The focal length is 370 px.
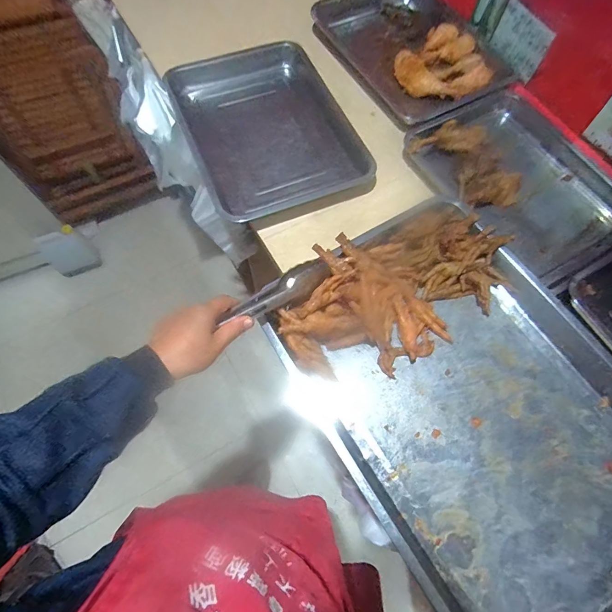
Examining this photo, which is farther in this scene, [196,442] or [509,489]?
[196,442]

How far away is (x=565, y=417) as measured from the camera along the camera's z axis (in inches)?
19.96

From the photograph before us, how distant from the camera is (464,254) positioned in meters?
0.565

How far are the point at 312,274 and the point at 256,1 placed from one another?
46.25 inches

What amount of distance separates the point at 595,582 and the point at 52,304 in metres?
1.802

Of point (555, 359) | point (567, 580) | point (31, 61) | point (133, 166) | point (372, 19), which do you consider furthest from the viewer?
point (133, 166)

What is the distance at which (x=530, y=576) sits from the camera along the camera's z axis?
425mm

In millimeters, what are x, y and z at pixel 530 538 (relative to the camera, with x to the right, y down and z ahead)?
(286, 297, 442)

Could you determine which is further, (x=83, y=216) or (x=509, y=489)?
(x=83, y=216)

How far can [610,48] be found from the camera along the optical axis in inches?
32.78

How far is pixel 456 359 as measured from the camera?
0.541 m

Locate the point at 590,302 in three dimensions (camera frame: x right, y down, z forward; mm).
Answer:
(461, -5, 584)

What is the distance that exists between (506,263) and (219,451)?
115.4 centimetres

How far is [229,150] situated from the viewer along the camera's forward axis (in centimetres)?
71.8

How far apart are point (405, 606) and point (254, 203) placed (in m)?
1.354

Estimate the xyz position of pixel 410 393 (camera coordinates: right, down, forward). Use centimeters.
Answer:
(15.2, 12.8, 52.1)

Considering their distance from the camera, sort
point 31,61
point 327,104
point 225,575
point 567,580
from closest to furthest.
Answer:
point 225,575 < point 567,580 < point 327,104 < point 31,61

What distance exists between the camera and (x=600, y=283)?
0.588m

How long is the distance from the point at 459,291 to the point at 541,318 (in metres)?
0.134

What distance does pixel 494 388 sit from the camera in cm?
52.3

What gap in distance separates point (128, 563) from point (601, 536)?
0.548 m

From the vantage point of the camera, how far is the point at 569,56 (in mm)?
876

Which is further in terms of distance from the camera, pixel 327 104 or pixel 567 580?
pixel 327 104
